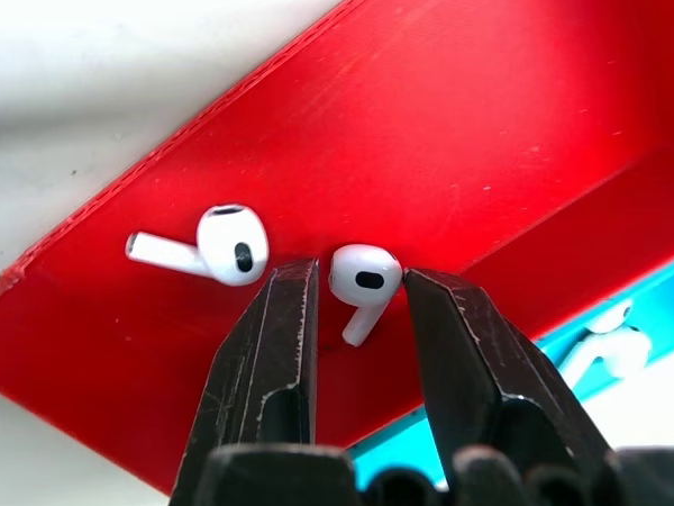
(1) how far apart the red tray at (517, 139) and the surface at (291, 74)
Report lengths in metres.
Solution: roughly 0.055 m
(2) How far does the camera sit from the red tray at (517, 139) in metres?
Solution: roughly 0.105 m
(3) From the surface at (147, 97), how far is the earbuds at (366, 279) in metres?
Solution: roughly 0.061 m
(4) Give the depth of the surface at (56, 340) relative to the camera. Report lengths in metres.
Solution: roughly 0.094 m
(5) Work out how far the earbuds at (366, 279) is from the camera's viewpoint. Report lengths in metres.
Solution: roughly 0.107 m
